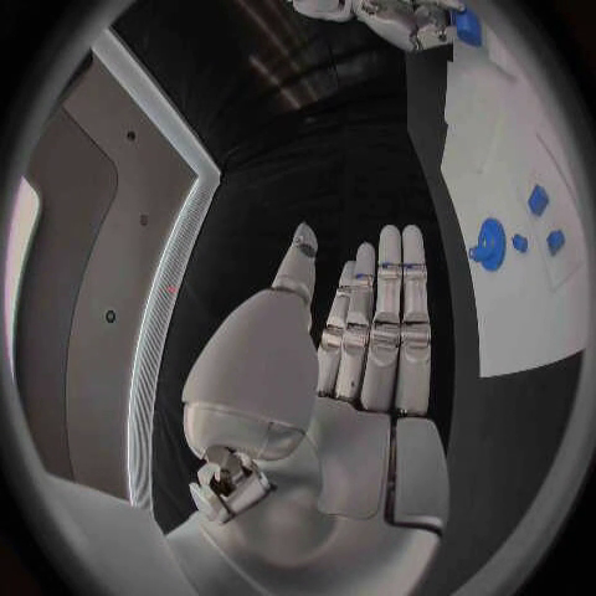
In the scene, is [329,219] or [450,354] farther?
[329,219]

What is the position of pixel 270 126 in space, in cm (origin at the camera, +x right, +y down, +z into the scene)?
(-25.7, -122.8, 118.9)

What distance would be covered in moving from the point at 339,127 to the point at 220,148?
1227 millimetres

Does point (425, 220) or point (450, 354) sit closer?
point (450, 354)

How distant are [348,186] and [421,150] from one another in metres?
0.567

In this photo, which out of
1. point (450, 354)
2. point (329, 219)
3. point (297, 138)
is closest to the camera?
point (450, 354)

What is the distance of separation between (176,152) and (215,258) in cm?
97.6

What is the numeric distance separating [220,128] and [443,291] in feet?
6.544

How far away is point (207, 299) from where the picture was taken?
113.9 cm

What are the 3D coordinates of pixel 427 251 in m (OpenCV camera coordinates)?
(0.548, -0.167, 0.593)

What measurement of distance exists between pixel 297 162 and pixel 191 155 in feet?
3.601

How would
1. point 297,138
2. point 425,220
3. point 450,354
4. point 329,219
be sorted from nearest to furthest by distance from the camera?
point 450,354
point 425,220
point 329,219
point 297,138

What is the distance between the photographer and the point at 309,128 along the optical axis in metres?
1.106

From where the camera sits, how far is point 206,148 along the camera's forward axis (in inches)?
54.09

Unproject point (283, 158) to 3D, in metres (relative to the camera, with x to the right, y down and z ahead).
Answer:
(-0.126, -0.917, 1.191)

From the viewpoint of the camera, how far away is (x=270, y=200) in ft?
3.653

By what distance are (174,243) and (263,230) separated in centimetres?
94.7

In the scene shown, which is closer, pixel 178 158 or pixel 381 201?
pixel 381 201

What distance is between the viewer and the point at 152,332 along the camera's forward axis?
1.178m

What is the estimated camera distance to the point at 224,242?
1225mm

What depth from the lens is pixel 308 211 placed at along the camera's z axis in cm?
93.5

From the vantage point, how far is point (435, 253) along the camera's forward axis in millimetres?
578

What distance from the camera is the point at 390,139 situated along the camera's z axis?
805 millimetres
